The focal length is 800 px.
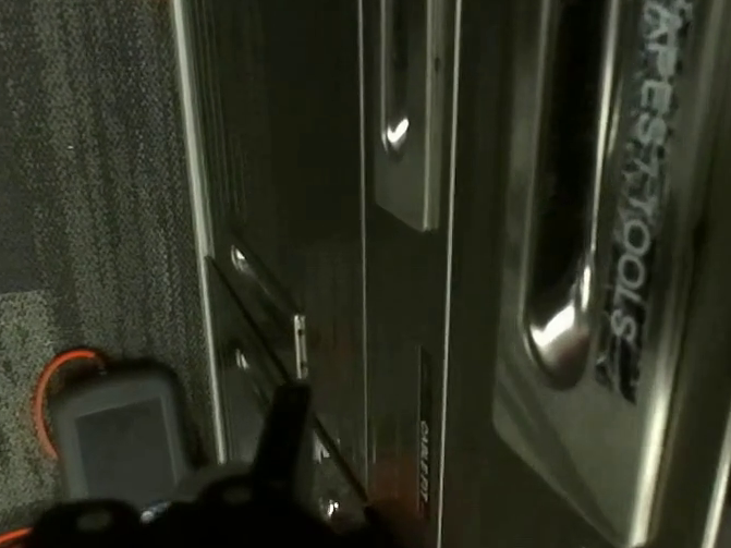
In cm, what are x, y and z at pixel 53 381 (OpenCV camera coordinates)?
(-38.5, 13.4, 99.0)

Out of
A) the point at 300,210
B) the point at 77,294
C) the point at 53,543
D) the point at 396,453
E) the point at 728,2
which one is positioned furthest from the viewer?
the point at 77,294

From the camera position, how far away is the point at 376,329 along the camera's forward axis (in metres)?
0.406

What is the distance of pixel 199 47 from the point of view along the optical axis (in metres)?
0.724

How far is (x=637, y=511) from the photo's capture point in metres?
0.172

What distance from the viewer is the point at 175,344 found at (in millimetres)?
1036

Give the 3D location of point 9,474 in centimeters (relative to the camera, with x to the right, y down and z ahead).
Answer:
(-45.2, 25.5, 101.3)

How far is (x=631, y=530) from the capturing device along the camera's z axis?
0.571 feet

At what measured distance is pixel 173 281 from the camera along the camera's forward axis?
1001 millimetres

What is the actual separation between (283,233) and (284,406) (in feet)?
1.374

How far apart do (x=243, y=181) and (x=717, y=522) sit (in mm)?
542

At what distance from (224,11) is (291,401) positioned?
0.547 m

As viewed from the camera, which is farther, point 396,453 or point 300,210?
point 300,210

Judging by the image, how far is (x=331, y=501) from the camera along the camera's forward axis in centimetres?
52.6

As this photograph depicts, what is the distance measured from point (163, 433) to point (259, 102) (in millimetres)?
585

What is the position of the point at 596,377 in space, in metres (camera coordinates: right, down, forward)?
(0.053, 0.024, 0.182)

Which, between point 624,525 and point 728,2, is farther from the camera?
point 624,525

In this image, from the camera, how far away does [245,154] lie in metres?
0.636

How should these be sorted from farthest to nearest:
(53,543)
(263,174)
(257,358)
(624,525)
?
(257,358) → (263,174) → (624,525) → (53,543)

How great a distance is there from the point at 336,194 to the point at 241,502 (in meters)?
0.338

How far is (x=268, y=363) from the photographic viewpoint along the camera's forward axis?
0.641 meters

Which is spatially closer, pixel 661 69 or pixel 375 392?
pixel 661 69

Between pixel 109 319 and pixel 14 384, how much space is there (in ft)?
0.443
